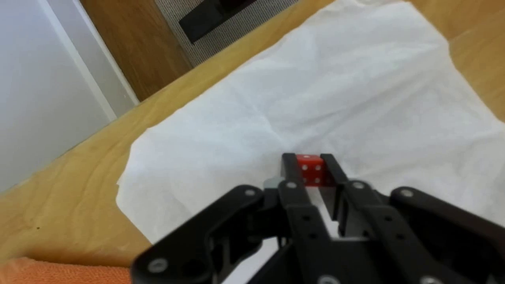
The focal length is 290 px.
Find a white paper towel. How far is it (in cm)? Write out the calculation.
Pixel: (355, 92)
Opposite edges: (156, 125), (488, 109)
Span in pixels = sqrt((488 - 156)^2 + (125 - 109)^2) = 332 px
Physical span ≈ 19.3 cm
Depth = focal length * physical span / span in pixels = 290 * 19.3 / 332 = 16.9 cm
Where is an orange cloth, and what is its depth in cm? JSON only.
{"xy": [23, 270], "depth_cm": 18.8}
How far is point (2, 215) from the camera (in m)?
0.202
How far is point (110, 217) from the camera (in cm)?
19.5
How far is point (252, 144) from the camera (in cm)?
17.6
